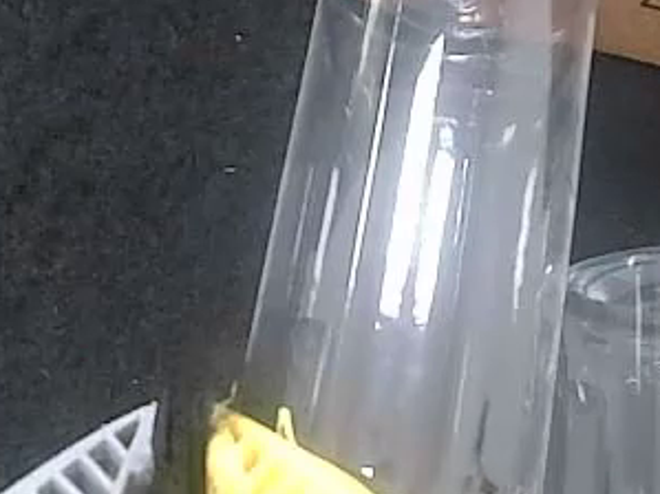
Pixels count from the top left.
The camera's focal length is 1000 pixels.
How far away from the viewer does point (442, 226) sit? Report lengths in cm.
12.7

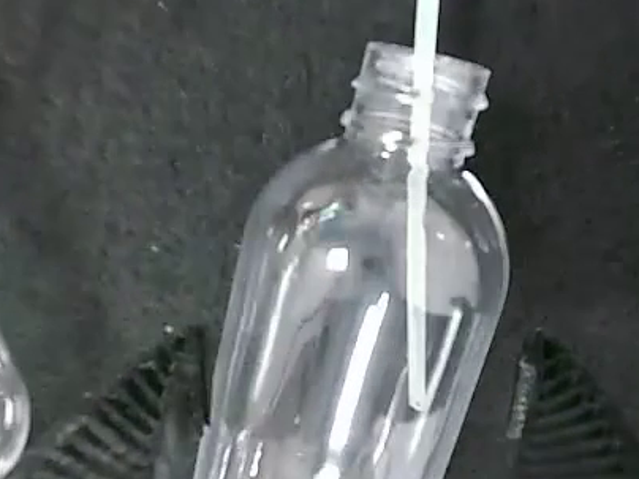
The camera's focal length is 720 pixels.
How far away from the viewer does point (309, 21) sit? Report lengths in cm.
12.1

